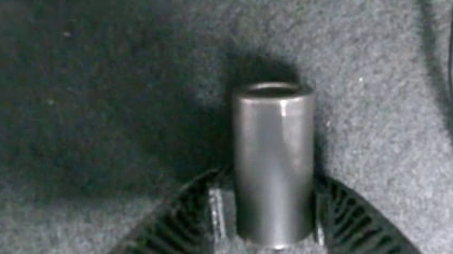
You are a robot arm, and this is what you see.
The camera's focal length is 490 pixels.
<question>The black sleeve less wide than 0.8 cm? Answer yes or no.</question>
<answer>No.</answer>
<question>Estimate the distance from the camera to the black sleeve. Answer in cm. Leave out the unit.</question>
<answer>10.7</answer>
<question>What does the black sleeve measure lengthwise, in cm? Leave out the unit.</question>
<answer>3.8</answer>
